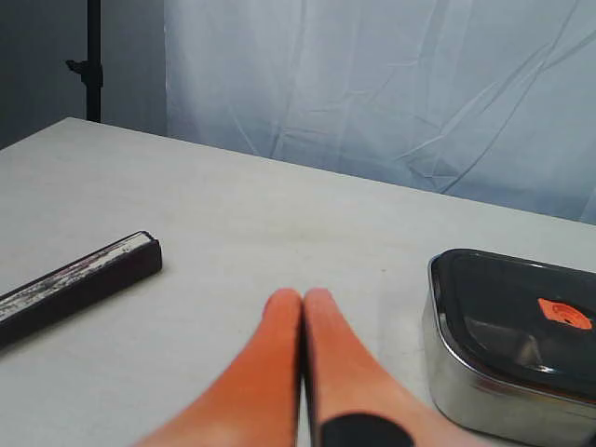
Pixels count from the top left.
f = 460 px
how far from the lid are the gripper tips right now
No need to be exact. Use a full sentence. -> From the fingertips, the distance to the lid comes to 285 mm.
